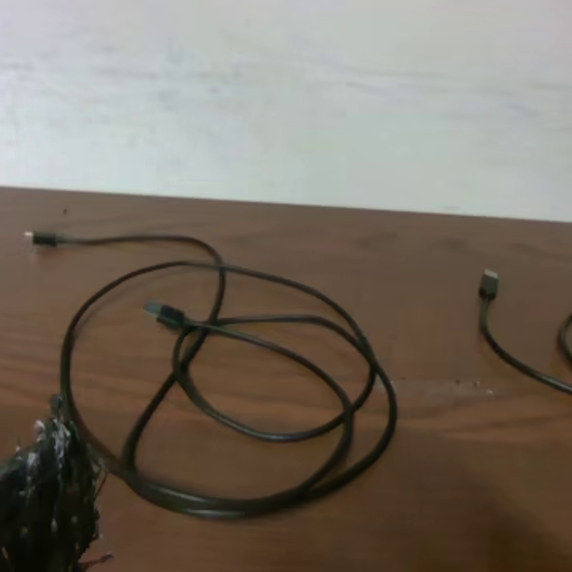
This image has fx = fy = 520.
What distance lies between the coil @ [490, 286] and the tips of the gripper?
about 0.395m

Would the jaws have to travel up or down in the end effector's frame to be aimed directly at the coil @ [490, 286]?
down

